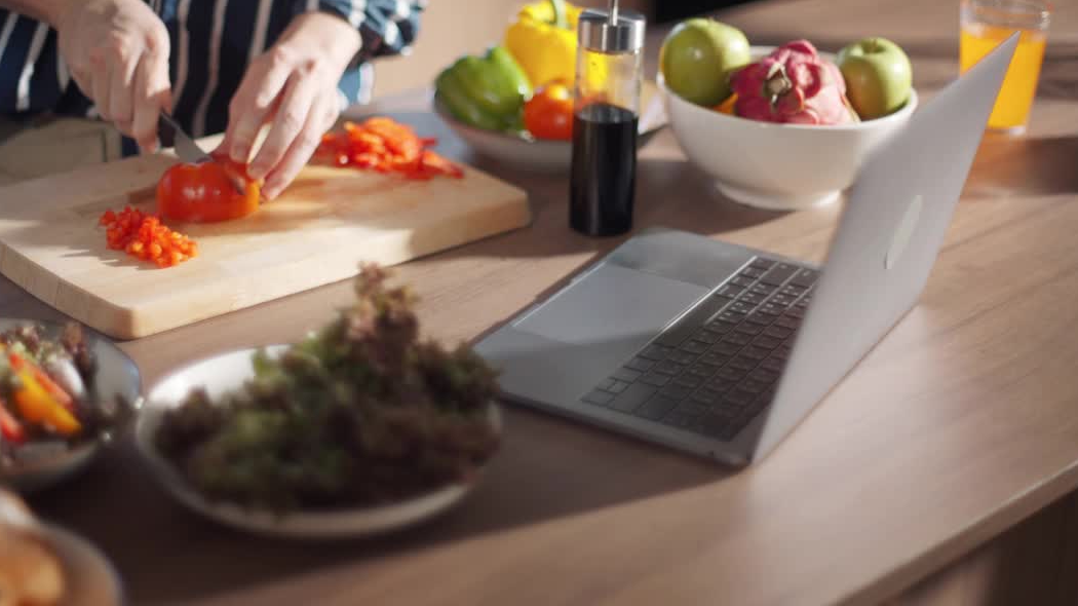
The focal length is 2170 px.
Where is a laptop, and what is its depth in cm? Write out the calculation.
Location: (748, 306)
Opposite edges: (543, 409), (1016, 42)
Apparent size = √((1016 − 543)² + (409 − 42)²) = 599 px
Physical size ≈ 39.2 cm
Distance = focal length × physical size ÷ apparent size = 2170 × 39.2 ÷ 599 = 142.0 cm
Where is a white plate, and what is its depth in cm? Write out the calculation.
Location: (261, 518)
Opposite edges: (143, 408), (429, 518)
Apparent size = √((429 − 143)² + (518 − 408)²) = 306 px
Physical size ≈ 17.3 cm
Distance = focal length × physical size ÷ apparent size = 2170 × 17.3 ÷ 306 = 122.7 cm
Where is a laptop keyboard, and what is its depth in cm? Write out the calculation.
Location: (717, 354)
Opposite edges: (639, 415), (817, 276)
Apparent size = √((817 − 639)² + (415 − 276)²) = 226 px
Physical size ≈ 15.0 cm
Distance = focal length × physical size ÷ apparent size = 2170 × 15.0 ÷ 226 = 144.0 cm
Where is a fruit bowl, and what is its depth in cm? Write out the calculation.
Location: (776, 150)
Opposite edges: (679, 144), (886, 139)
Apparent size = √((886 − 679)² + (144 − 139)²) = 207 px
Physical size ≈ 15.9 cm
Distance = focal length × physical size ÷ apparent size = 2170 × 15.9 ÷ 207 = 166.7 cm
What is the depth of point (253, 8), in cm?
194.0
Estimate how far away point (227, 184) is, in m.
1.609
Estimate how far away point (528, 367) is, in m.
1.424
